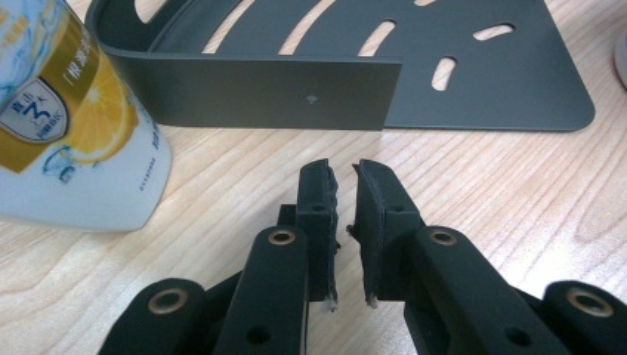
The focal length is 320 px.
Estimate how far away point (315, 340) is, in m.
0.109
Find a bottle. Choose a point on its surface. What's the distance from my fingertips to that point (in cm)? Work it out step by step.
Where the fingertips would meet: at (340, 199), depth ~ 11.4 cm
Bottle: at (86, 154), depth ~ 9.1 cm
Ahead = object depth - fingertip depth = 9.1 - 11.4 = -2.3 cm
Right of the fingertips ~ -7.4 cm
Down from the fingertips ~ -1.4 cm
Distance = sqrt(ahead**2 + right**2 + down**2) = sqrt((-2.3)**2 + (-7.4)**2 + (-1.4)**2) = 7.9 cm
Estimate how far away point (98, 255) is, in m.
0.123
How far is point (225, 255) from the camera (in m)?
0.123
